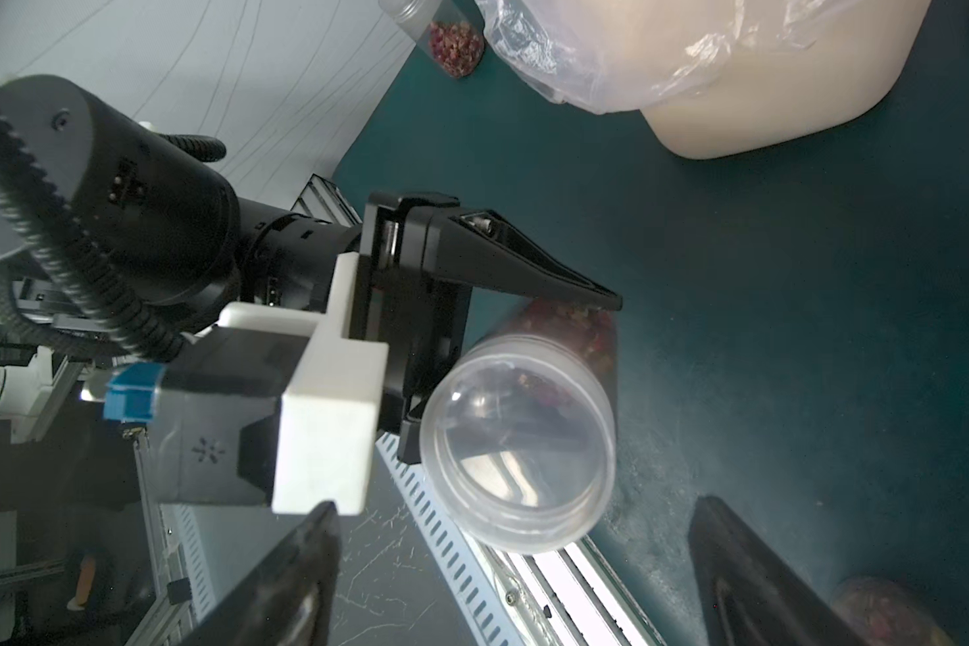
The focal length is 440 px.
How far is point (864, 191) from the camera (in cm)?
33.1
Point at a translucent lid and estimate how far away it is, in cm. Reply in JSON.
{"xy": [537, 385], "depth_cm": 13.1}
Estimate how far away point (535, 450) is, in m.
0.133
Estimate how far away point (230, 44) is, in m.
0.559
